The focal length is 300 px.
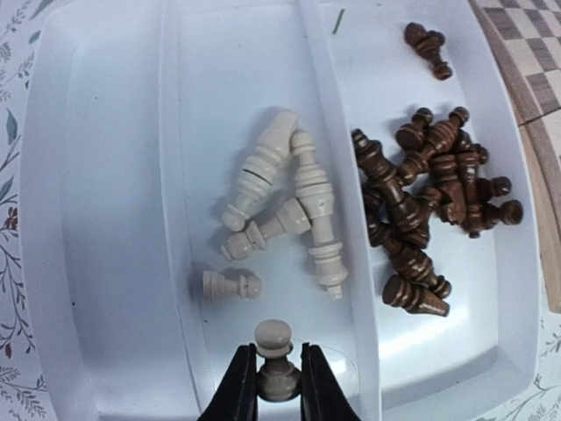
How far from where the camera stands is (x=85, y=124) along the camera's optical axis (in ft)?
0.49

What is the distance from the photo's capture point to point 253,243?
0.442ft

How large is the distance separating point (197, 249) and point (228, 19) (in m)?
0.14

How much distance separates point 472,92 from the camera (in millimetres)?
154

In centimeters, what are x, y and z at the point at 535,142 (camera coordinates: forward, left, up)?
(13.8, -16.3, 4.0)

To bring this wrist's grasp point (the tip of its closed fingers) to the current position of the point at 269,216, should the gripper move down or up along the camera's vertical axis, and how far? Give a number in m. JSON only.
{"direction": "up", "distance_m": 0.047}

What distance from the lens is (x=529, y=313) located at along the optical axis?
5.03 inches

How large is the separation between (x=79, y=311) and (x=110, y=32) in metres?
0.18

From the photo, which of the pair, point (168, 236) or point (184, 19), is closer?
point (168, 236)

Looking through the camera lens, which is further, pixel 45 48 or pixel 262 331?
pixel 45 48

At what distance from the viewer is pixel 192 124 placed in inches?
5.96

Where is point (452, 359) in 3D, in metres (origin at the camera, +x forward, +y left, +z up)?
(0.144, -0.106, -0.092)

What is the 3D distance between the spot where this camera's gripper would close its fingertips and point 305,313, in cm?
5.2

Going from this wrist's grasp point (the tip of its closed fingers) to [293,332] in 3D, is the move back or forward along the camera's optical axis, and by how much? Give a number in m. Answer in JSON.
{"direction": "forward", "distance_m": 0.048}

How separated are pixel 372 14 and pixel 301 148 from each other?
116 millimetres

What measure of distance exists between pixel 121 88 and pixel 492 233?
24.3 centimetres

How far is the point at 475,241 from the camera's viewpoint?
0.499 ft

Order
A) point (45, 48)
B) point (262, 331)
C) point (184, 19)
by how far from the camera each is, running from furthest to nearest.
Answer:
1. point (184, 19)
2. point (45, 48)
3. point (262, 331)

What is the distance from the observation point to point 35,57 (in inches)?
4.54

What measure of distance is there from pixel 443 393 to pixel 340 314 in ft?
0.30

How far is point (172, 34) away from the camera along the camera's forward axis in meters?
0.15

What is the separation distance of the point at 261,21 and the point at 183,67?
0.06 meters

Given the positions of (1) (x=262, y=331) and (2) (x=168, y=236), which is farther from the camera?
(2) (x=168, y=236)

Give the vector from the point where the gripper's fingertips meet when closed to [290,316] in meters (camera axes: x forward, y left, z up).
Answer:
(0.049, -0.006, -0.003)

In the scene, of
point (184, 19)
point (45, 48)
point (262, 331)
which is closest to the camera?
point (262, 331)

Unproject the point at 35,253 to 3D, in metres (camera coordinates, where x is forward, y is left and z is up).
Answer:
(0.113, 0.120, -0.024)

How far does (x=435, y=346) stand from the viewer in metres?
0.14
